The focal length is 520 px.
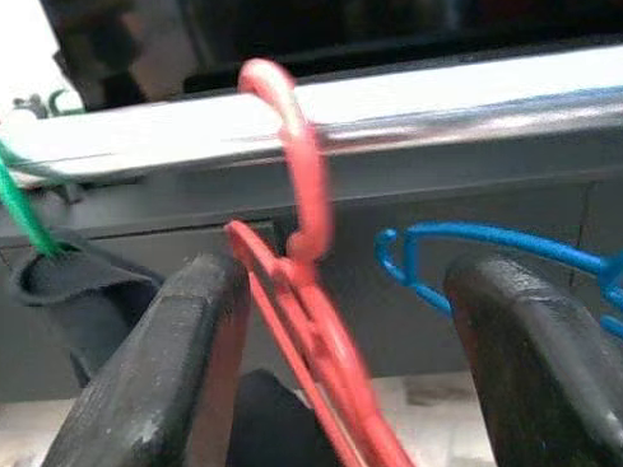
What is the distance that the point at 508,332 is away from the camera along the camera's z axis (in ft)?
0.24

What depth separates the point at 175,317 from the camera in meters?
0.07

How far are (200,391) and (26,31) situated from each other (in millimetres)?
1058

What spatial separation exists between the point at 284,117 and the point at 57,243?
109 mm

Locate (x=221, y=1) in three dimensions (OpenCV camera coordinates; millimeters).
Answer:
(-136, -350, 795)

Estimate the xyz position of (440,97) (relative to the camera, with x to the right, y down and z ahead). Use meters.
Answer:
(0.035, -0.037, 0.143)

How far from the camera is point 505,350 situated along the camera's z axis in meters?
0.07

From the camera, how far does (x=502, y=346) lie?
76 millimetres

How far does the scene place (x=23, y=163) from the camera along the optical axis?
0.550 ft

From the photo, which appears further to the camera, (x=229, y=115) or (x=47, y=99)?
(x=47, y=99)

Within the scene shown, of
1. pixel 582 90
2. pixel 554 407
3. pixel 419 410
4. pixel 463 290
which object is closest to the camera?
pixel 554 407

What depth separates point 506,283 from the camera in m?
0.08

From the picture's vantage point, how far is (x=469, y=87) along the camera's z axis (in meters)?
0.14

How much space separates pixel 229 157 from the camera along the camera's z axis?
162 millimetres

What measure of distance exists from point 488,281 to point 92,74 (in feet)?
2.95

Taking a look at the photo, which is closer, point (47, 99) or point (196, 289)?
point (196, 289)

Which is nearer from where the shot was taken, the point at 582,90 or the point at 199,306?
the point at 199,306

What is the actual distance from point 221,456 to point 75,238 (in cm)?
15.1

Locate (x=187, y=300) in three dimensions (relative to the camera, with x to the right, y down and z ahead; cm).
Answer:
(-1.8, 1.0, 7.4)

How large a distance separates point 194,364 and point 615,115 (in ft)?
0.46

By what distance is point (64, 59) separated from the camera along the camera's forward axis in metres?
0.84

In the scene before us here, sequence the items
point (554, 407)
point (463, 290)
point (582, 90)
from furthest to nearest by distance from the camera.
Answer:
point (582, 90), point (463, 290), point (554, 407)

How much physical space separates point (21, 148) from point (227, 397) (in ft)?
0.43
